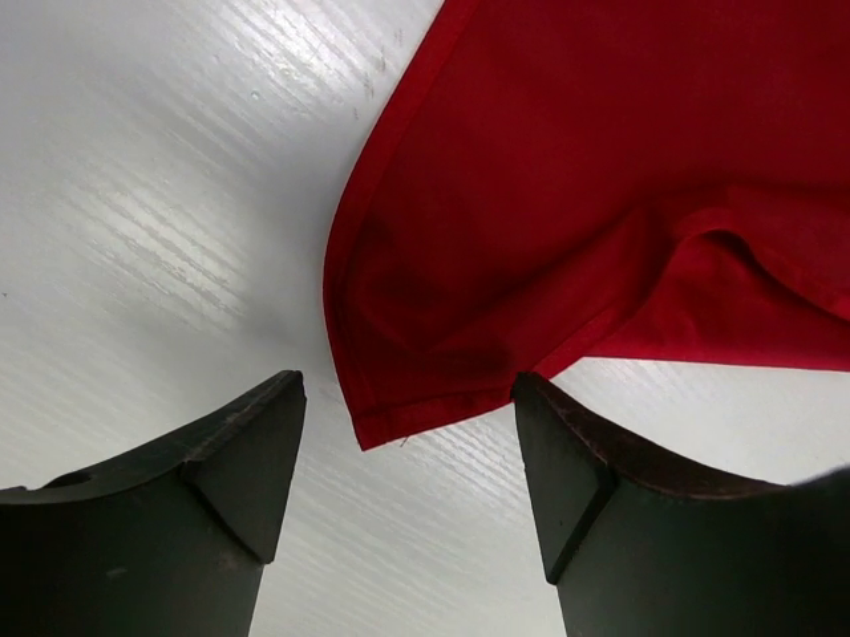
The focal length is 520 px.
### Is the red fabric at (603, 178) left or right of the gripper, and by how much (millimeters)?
Right 60 mm.

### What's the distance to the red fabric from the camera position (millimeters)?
160 mm.

